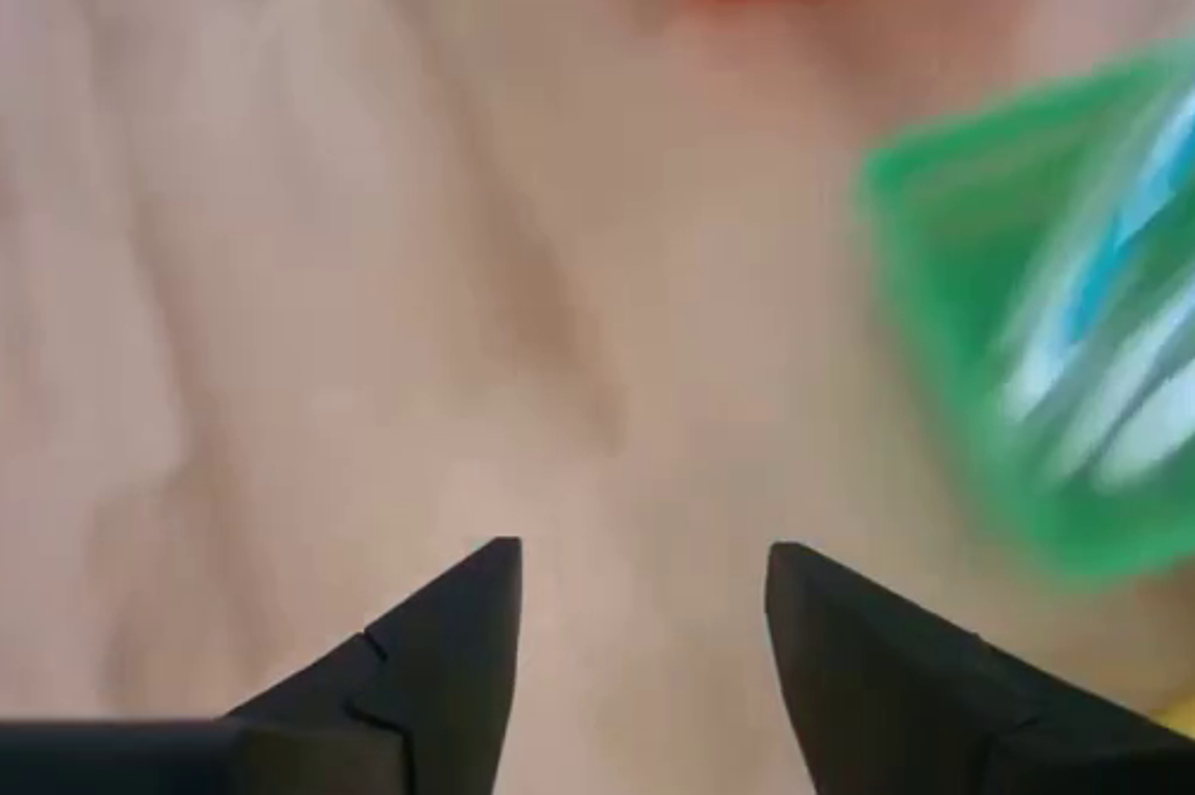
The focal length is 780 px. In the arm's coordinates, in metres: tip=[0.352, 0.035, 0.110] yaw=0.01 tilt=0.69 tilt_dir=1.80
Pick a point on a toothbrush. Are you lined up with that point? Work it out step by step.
Toothbrush: at (1186, 403)
Where the gripper would land, going straight down: (699, 627)
Gap right in the image ~ 0.122 m
Gap up in the image ~ 0.049 m
Image right, in the arm's axes = (cos(yaw), sin(yaw)) = (cos(0.01), sin(0.01)) = (1.000, 0.010)
Image up, in the arm's axes = (-sin(yaw), cos(yaw)) = (-0.010, 1.000)
Move = gap right * image right + gap up * image up = 0.122 * (1.000, 0.010) + 0.049 * (-0.010, 1.000) = (0.122, 0.050) m
Target = tip + move = (0.352, 0.035) + (0.122, 0.050) = (0.474, 0.085) m
Distance to move = sqrt(0.122**2 + 0.050**2) = 0.132 m
Lined up (within 0.02 m)? 0.132 >= 0.02, so no
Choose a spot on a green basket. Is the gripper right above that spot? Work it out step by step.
Green basket: at (968, 183)
Where the gripper would land, going straight down: (699, 627)
Gap right in the image ~ 0.078 m
Gap up in the image ~ 0.110 m
Image right, in the arm's axes = (cos(yaw), sin(yaw)) = (cos(0.01), sin(0.01)) = (1.000, 0.010)
Image up, in the arm's axes = (-sin(yaw), cos(yaw)) = (-0.010, 1.000)
Move = gap right * image right + gap up * image up = 0.078 * (1.000, 0.010) + 0.110 * (-0.010, 1.000) = (0.077, 0.111) m
Target = tip + move = (0.352, 0.035) + (0.077, 0.111) = (0.429, 0.146) m
Distance to move = sqrt(0.077**2 + 0.111**2) = 0.135 m
Lined up (within 0.02 m)? 0.135 >= 0.02, so no
